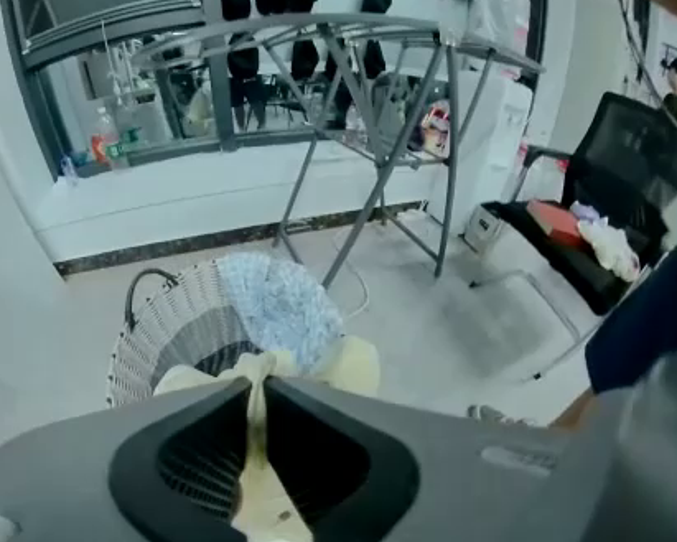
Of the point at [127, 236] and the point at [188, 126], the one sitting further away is the point at [188, 126].
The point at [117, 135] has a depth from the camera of 72 cm.
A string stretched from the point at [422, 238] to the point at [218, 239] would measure 109 cm.
